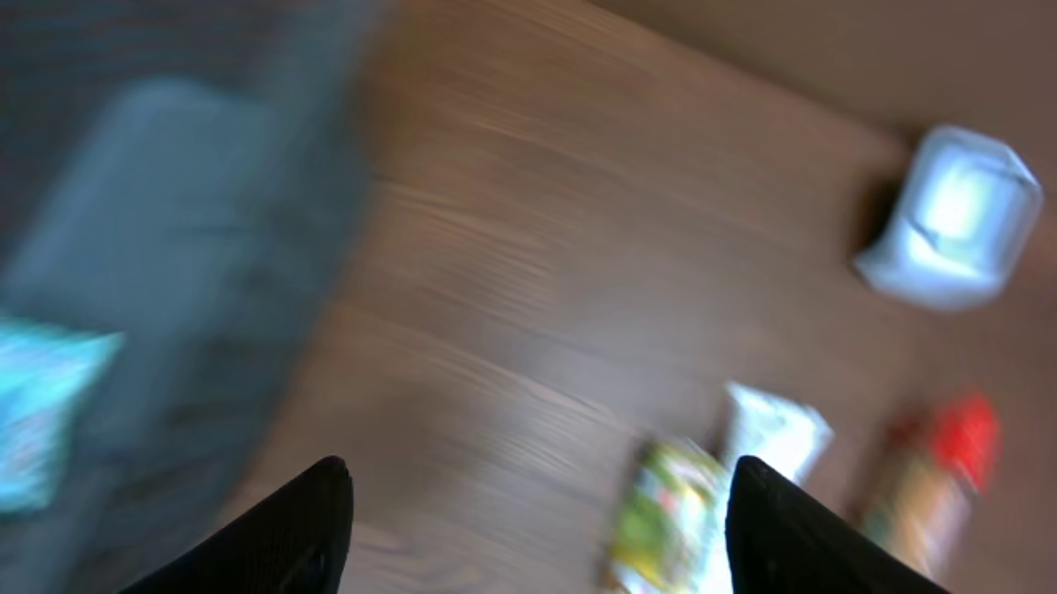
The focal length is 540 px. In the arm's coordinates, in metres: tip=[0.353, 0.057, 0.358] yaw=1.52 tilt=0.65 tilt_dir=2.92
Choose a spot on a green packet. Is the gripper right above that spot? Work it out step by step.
Green packet: at (666, 518)
Spot straight below the gripper: (472, 414)
Offset right in the image ≈ 0.154 m
Offset up in the image ≈ -0.080 m
Image right, in the arm's axes = (cos(yaw), sin(yaw)) = (cos(1.52), sin(1.52)) = (0.051, 0.999)
Image up, in the arm's axes = (-sin(yaw), cos(yaw)) = (-0.999, 0.051)
Move = offset right × image right + offset up × image up = 0.154 × (0.051, 0.999) + (-0.080) × (-0.999, 0.051) = (0.088, 0.150) m
New position = tip + move = (0.353, 0.057) + (0.088, 0.150) = (0.441, 0.207) m
Distance to move = √(0.088² + 0.150²) = 0.174 m
Lined up (within 0.02 m)? 0.174 ≥ 0.02, so no
